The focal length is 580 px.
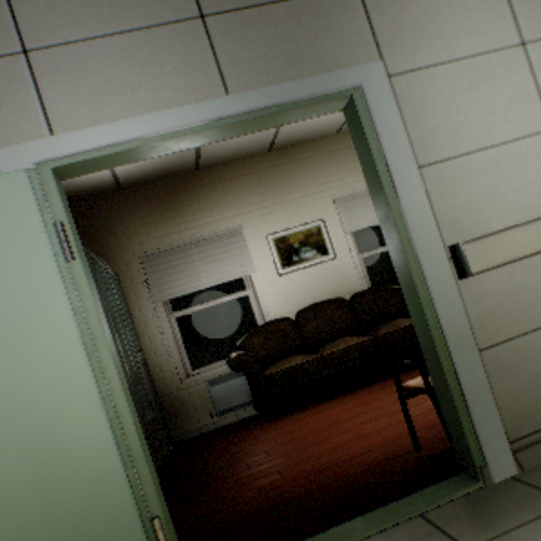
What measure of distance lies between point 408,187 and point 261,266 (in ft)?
16.5

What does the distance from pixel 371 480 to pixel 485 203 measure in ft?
5.78

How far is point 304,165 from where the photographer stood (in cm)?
809

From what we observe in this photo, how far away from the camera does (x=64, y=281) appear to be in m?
2.58

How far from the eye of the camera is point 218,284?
7899 mm

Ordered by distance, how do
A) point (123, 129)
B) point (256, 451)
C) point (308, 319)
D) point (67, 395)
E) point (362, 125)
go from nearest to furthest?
point (67, 395), point (123, 129), point (362, 125), point (256, 451), point (308, 319)

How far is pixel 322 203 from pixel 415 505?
18.7ft

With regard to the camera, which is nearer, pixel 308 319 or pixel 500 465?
pixel 500 465

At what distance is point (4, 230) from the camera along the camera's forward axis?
252 cm

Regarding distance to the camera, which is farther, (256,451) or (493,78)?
(256,451)

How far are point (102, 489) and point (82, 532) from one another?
18 centimetres

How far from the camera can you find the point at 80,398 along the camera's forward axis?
2473mm

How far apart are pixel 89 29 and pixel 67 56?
16 cm

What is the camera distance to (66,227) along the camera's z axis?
2.66m

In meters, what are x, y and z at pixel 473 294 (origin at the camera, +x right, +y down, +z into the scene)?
(1.04, 0.13, 2.88)

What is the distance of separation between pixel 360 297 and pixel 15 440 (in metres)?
5.57

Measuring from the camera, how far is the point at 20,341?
8.07ft

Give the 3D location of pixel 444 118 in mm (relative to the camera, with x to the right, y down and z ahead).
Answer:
(908, -778, 2978)

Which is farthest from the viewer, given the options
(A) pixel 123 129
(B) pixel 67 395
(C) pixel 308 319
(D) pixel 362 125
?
(C) pixel 308 319

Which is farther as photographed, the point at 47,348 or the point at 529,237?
the point at 529,237

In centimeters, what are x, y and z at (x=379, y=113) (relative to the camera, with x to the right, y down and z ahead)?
(55, -78, 291)

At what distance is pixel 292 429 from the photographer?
5741mm

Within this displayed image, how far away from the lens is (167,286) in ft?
24.9
